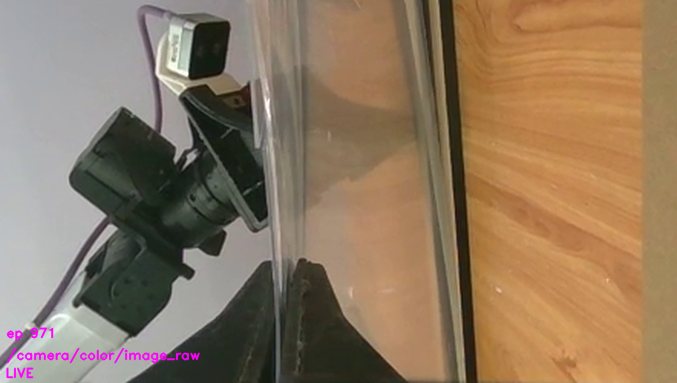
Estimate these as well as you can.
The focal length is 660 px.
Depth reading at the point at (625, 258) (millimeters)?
The depth is 245 mm.
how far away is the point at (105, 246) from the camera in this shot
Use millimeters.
About 522 mm from the camera.
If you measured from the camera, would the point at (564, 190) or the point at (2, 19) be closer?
The point at (564, 190) is closest.
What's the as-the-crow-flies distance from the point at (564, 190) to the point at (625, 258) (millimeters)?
It's about 46 mm.
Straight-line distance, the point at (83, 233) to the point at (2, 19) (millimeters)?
Looks like 292 mm.
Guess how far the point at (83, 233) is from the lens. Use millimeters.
The depth is 872 mm.
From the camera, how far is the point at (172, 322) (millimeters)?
About 927 mm from the camera.
